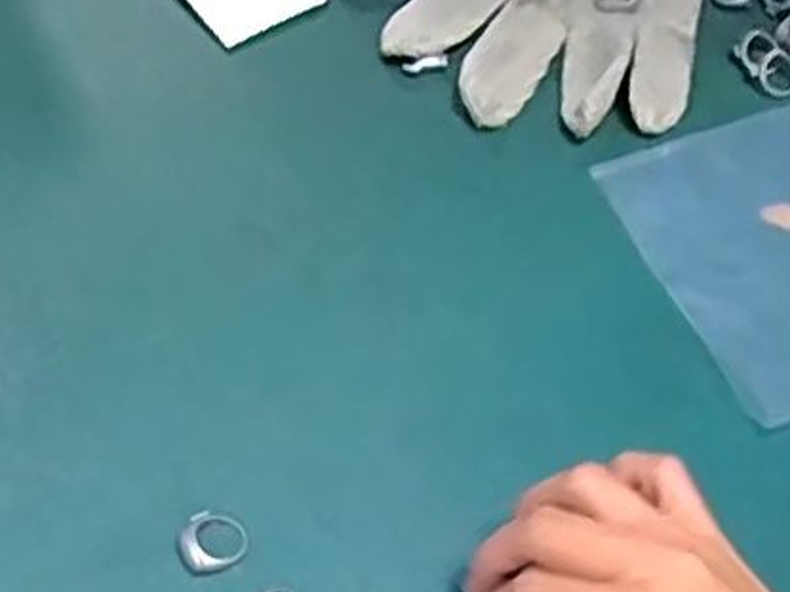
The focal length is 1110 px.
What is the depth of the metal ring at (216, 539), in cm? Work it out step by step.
Endpoints: (176, 543), (248, 543)
True span ≈ 2.5 cm
Span in the image = 248 - 176 = 72 px
Depth = focal length * true span / span in the image = 1110 * 2.5 / 72 = 38.5 cm
